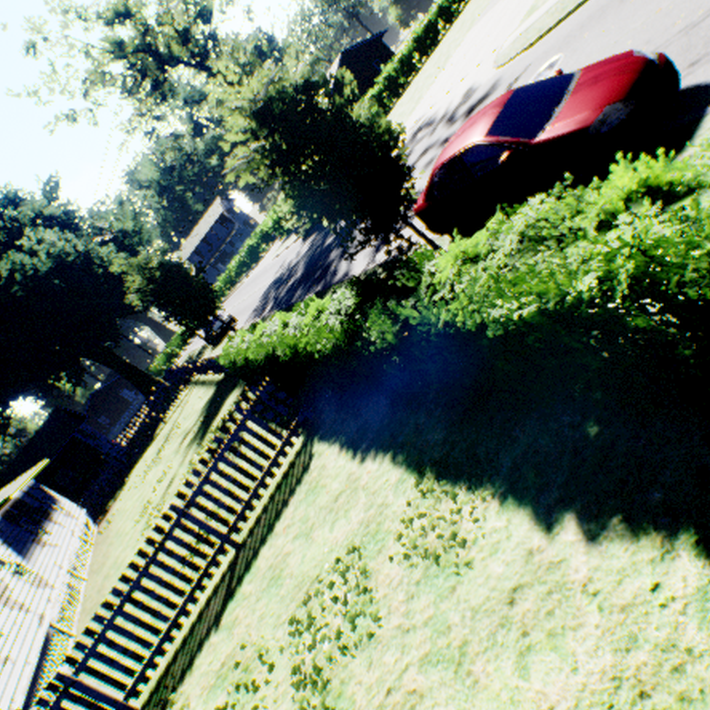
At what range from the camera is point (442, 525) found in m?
5.95

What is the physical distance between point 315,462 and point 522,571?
18.2 ft

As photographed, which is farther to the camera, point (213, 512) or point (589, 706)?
point (213, 512)

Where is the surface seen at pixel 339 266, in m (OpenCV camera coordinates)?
(-0.61, -3.47, 19.23)

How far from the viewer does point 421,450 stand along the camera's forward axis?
7181 mm

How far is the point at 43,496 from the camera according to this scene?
2803 centimetres

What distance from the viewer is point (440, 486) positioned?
637 cm

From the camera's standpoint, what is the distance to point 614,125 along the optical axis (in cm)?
656

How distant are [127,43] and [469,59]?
70.0 ft

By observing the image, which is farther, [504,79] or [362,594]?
[504,79]

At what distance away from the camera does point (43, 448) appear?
120 ft

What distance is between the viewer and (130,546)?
62.5 ft

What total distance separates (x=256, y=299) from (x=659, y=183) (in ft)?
110

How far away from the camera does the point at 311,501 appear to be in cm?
903

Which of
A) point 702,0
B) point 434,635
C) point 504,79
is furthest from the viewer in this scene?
point 504,79

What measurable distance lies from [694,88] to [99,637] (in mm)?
12899

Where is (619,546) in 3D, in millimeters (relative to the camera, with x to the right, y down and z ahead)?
(2006, 1423, 4169)

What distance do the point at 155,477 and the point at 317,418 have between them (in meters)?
15.7

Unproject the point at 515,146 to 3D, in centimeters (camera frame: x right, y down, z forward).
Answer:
(244, -321, 761)

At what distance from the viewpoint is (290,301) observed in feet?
77.4

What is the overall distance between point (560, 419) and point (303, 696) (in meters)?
4.19

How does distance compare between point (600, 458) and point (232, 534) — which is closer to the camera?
point (600, 458)

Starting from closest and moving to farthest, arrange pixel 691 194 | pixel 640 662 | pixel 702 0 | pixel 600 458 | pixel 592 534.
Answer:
pixel 691 194
pixel 640 662
pixel 592 534
pixel 600 458
pixel 702 0
